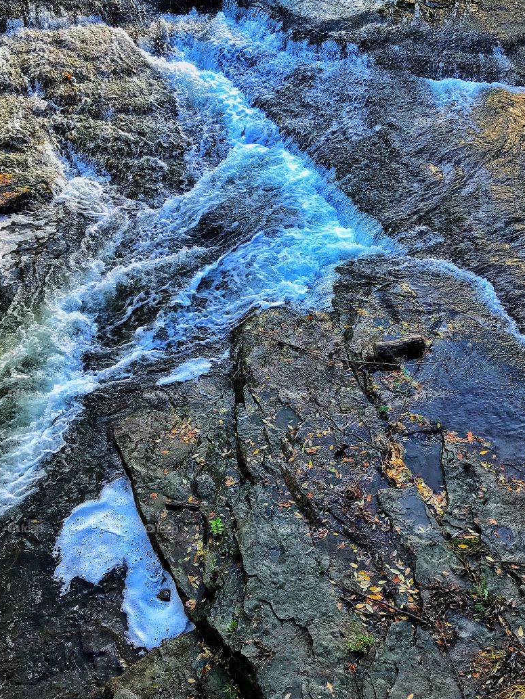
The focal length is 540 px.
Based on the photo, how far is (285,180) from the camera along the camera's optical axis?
33.4ft

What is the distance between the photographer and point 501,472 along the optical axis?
5666 mm

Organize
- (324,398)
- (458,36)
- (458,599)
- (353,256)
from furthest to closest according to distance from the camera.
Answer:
(458,36)
(353,256)
(324,398)
(458,599)

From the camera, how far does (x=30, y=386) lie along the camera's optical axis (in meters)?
7.32

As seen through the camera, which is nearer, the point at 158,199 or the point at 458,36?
the point at 158,199

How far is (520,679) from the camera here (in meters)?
4.15

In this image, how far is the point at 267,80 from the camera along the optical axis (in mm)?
12085

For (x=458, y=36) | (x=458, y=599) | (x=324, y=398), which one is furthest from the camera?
(x=458, y=36)

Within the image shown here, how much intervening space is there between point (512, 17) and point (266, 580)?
537 inches

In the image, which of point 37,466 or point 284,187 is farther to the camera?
point 284,187

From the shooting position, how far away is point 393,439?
6.00 m

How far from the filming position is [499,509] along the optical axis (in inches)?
209

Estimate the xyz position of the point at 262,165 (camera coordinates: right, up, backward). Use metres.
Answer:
(0.01, 3.56, -10.54)

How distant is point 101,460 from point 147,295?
286 centimetres

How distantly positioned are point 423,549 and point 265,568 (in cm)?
147

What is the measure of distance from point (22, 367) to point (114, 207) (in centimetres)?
370

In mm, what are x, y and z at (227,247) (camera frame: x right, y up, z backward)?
(-586, 1704, -9176)

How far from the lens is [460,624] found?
4.48 m

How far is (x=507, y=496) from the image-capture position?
5435 mm

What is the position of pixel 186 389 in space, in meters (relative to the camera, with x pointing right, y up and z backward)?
(-0.98, -0.52, -7.10)

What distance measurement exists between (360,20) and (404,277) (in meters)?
7.83

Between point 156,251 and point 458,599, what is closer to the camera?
point 458,599

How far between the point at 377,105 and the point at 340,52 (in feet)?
6.85
